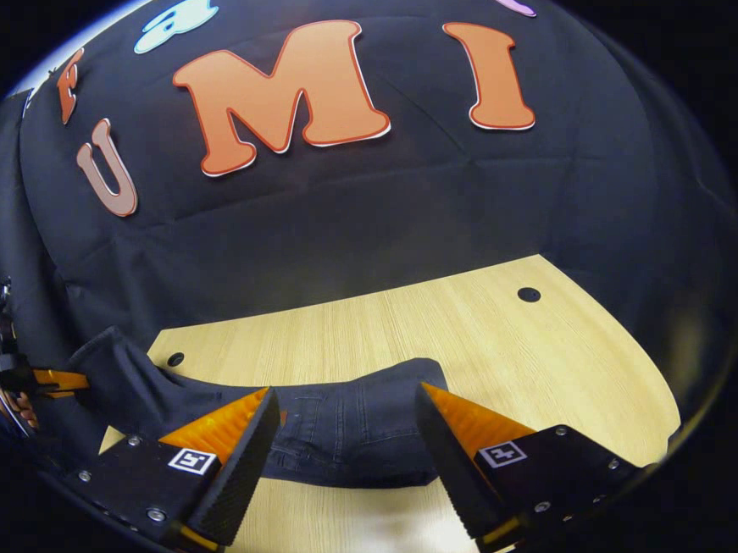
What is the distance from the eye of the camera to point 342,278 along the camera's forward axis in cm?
60.0

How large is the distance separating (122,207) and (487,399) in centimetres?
85.3

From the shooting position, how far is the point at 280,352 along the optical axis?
0.50m

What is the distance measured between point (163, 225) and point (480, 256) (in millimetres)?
734

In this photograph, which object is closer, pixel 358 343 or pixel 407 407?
pixel 407 407

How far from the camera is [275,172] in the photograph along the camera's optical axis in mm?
433

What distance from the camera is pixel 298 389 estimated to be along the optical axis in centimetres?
36.8

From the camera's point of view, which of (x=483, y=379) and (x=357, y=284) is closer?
(x=483, y=379)

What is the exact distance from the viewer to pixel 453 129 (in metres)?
0.41

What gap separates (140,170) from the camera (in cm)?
37.6

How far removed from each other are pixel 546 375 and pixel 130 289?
3.390 feet

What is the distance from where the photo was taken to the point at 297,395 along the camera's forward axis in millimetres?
354

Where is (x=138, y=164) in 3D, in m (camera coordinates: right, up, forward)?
(-0.474, 0.274, 0.366)

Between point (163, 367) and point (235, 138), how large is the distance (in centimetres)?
61.4

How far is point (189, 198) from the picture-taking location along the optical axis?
440 millimetres

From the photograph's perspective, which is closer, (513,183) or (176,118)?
(176,118)

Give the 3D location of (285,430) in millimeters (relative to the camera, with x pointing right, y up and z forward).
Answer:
(-105, -235, 295)
